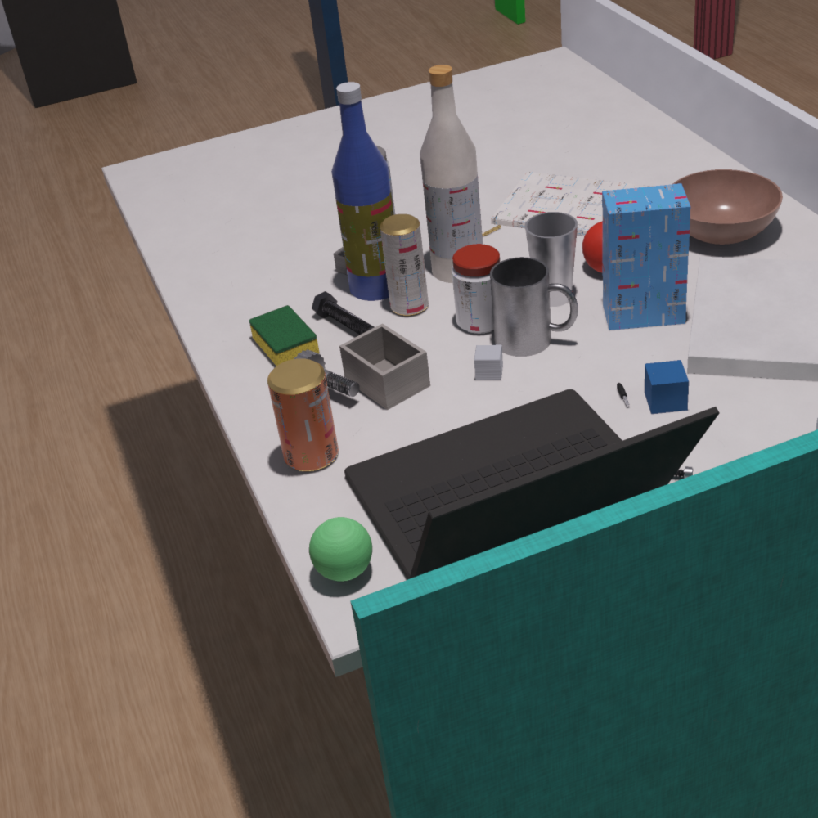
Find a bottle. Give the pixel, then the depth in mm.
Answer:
[448, 178], 1623 mm

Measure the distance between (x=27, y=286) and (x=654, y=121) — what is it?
1847 millimetres

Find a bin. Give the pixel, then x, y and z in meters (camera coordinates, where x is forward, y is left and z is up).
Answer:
[385, 357], at (1.589, 0.030, 0.068)

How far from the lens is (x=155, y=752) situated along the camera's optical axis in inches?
78.09

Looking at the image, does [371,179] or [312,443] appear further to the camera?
[371,179]

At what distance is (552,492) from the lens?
1.17 meters

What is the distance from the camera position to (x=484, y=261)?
1562 mm

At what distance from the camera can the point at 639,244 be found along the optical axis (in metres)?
1.51

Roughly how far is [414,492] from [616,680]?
0.39 metres

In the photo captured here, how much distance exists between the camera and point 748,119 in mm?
1858

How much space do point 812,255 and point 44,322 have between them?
2027mm

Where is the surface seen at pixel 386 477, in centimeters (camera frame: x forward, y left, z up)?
(138.9, 2.6, -7.8)

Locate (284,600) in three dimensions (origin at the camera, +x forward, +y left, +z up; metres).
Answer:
(2.224, 0.228, -0.349)

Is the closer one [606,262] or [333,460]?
[333,460]

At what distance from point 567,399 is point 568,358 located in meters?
0.10

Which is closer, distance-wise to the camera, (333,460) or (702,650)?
(702,650)

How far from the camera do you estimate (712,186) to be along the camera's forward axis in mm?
1794

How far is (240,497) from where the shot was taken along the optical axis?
8.076 ft

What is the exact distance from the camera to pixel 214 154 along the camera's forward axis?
2.14 meters
